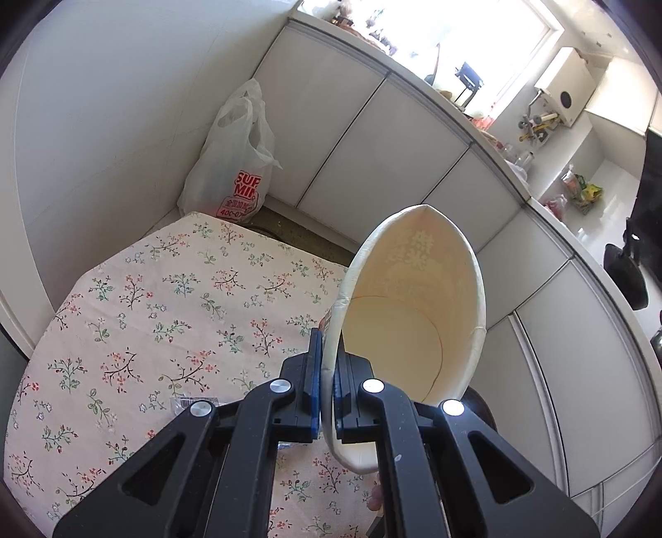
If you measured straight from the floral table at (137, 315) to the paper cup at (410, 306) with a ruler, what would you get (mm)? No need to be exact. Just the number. 322
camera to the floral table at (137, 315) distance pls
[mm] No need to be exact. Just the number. 264
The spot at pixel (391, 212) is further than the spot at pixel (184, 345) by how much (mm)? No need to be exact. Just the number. 724
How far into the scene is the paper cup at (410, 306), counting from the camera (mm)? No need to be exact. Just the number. 161
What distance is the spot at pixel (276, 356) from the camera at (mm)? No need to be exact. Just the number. 350
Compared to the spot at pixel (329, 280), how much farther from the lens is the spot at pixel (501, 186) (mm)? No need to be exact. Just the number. 322
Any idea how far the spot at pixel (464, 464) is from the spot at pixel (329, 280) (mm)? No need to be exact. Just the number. 497
